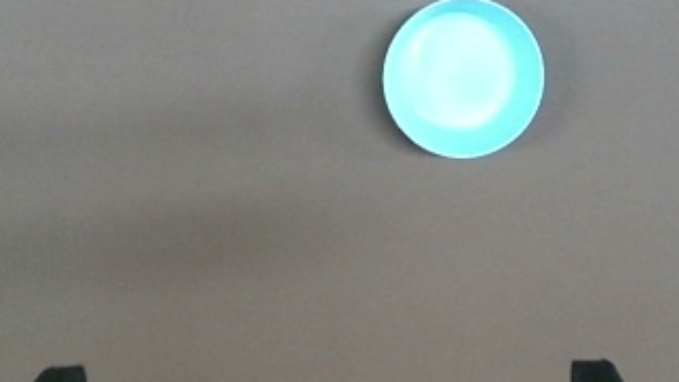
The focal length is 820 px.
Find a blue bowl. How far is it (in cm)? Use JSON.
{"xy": [467, 60], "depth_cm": 64.3}
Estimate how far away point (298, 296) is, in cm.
66.9
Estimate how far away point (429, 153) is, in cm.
65.9
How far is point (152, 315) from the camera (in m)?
0.668
